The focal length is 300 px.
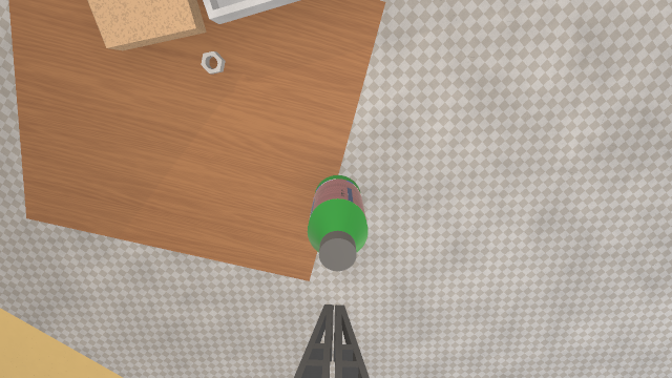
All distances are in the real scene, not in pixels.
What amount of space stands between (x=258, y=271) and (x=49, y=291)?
28.8cm

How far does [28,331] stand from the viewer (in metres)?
1.39

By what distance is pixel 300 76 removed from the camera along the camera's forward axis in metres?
0.32

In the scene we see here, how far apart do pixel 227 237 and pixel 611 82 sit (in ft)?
1.53

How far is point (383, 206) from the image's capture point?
36.8 centimetres

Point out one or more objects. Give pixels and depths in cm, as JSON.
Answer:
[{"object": "bottle", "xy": [337, 223], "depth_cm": 25.6}, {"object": "nut", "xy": [207, 64], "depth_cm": 31.1}]

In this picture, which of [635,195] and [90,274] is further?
[90,274]

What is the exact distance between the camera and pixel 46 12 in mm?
301

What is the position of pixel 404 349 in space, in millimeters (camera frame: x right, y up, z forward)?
(100, -232, 440)

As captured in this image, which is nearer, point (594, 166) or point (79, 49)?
point (79, 49)

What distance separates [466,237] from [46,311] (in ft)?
1.90

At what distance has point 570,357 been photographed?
444 mm

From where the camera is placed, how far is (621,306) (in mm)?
413

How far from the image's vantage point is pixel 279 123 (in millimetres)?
336

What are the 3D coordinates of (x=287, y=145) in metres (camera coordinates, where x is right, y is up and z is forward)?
(-0.055, 0.049, 0.344)

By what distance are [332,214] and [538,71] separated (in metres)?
0.26

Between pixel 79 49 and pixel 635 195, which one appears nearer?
pixel 79 49

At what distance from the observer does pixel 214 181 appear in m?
0.36
